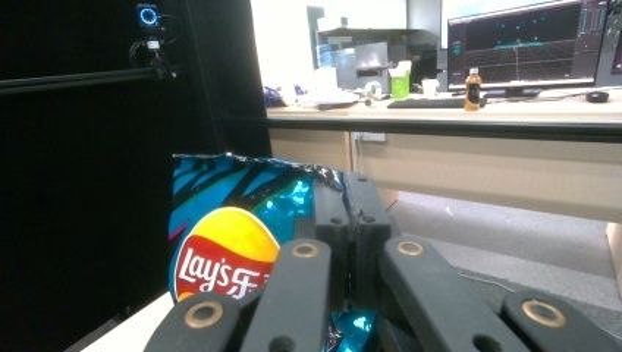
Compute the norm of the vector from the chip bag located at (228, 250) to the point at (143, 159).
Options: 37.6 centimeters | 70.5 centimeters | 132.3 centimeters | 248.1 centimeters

132.3 centimeters

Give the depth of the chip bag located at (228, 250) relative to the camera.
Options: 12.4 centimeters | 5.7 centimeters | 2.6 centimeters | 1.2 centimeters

12.4 centimeters

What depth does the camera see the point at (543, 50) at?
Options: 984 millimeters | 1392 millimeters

1392 millimeters

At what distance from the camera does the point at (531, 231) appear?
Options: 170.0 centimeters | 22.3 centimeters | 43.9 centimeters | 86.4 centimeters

170.0 centimeters

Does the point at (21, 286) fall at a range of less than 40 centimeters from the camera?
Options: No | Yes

No

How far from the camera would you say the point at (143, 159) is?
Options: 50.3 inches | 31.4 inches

50.3 inches

